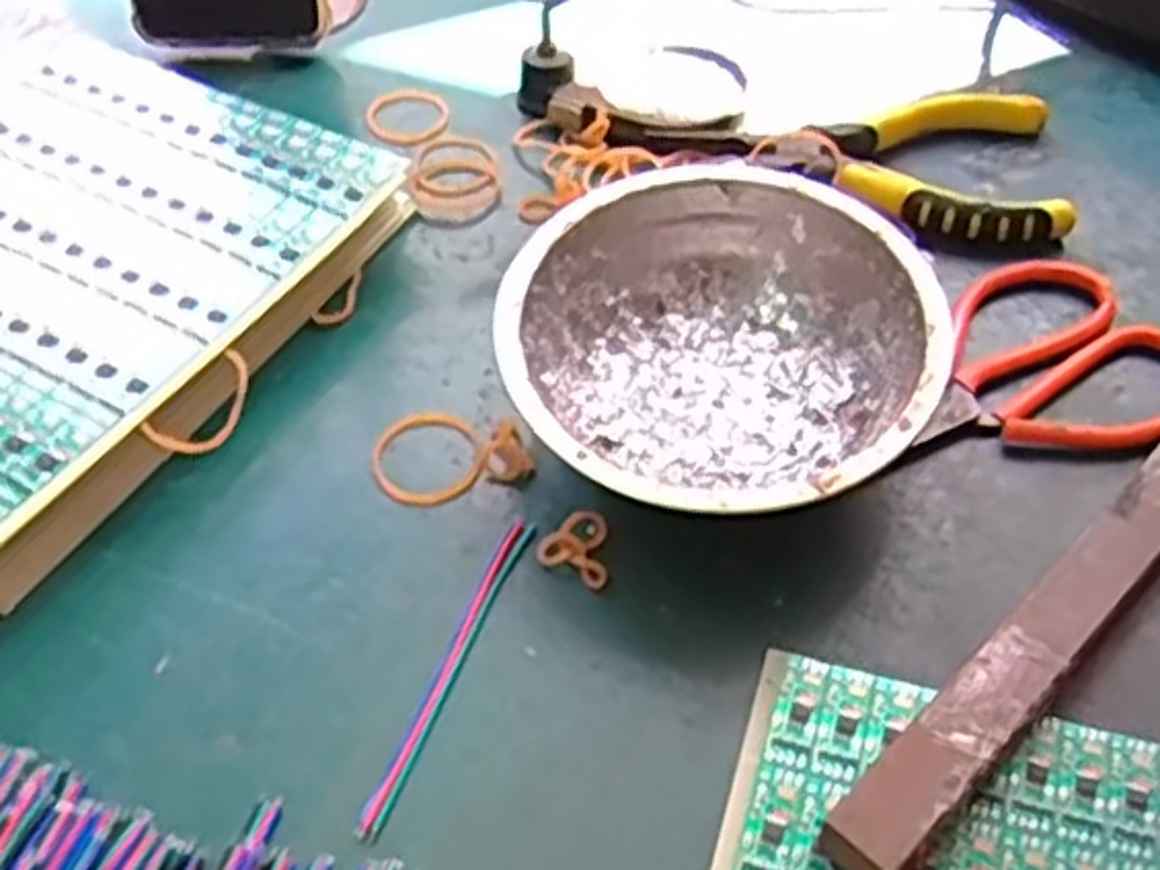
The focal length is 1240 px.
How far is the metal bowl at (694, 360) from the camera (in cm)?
37.4
